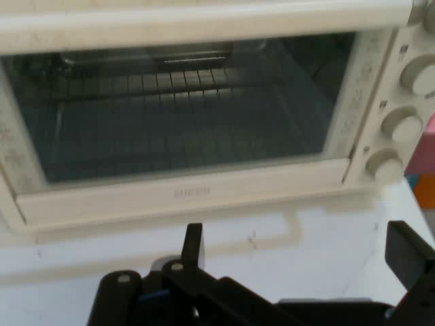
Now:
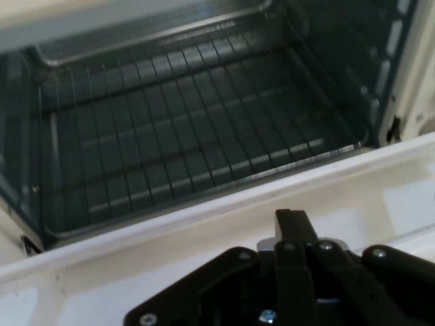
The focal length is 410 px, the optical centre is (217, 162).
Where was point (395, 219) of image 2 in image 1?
[336, 233]
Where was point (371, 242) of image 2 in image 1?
[313, 247]
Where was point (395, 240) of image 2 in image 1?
[332, 248]
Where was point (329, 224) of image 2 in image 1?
[281, 228]
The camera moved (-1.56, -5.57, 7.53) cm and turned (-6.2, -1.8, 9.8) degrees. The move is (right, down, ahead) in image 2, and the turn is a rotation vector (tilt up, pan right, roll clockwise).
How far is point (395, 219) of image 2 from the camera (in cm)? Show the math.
Same point in image 1: (336, 233)
Lens distortion: small
With the camera's turn undone = (336, 233) rotated by (6.2, 1.8, -9.8) degrees = (355, 166)
Disparity in y = 166 - 219 = -53 px
Pixels from centre = 166 - 162 = 4 px
Depth = (focal length * move down - pixels from centre * move ahead) / disparity = (410 * (-5.57) - 4 * 7.53) / (-53) = (-2283.7 - 30.12) / (-53) = -2313.82 / (-53) = 43.7 cm
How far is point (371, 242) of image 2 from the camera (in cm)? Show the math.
Same point in image 1: (313, 247)
Lens distortion: small
With the camera's turn undone = (313, 247) rotated by (6.2, 1.8, -9.8) degrees = (334, 184)
Disparity in y = 184 - 242 = -58 px
Pixels from centre = 184 - 162 = 22 px
Depth = (focal length * move down - pixels from centre * move ahead) / disparity = (410 * (-5.57) - 22 * 7.53) / (-58) = (-2283.7 - 165.66) / (-58) = -2449.36 / (-58) = 42.2 cm
